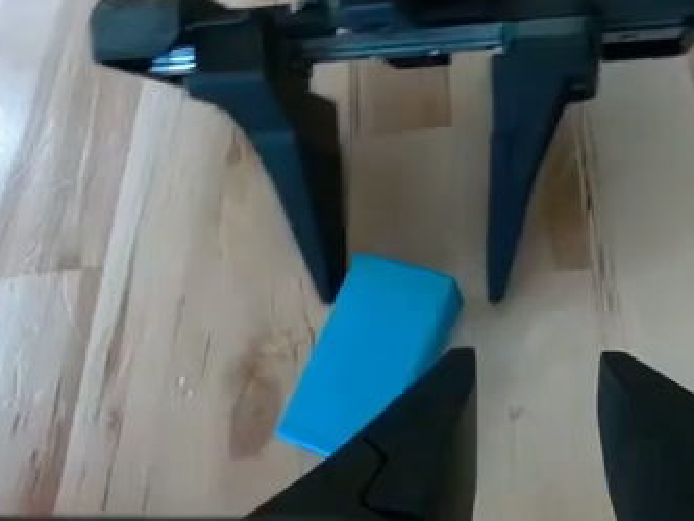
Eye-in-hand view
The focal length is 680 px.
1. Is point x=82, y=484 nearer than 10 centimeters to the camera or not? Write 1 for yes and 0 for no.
0
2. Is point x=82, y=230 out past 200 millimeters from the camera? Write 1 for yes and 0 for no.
1
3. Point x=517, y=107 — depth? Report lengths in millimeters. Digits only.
186
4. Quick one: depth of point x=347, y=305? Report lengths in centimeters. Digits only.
21.2
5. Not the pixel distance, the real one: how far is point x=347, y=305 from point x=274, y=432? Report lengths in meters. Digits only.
0.047
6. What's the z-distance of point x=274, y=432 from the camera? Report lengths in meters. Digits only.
0.219
